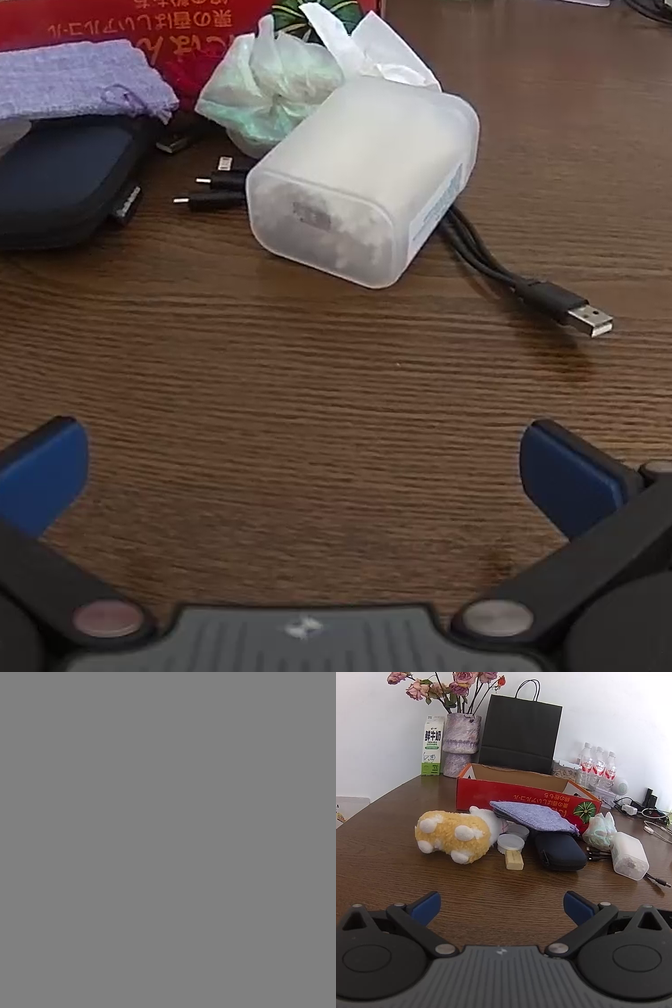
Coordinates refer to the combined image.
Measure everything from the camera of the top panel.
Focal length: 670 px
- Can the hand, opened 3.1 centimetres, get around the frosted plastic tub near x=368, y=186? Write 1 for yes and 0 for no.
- 0
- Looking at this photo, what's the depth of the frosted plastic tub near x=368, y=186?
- 22.4 centimetres
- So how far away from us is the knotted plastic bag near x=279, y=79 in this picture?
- 27.6 centimetres
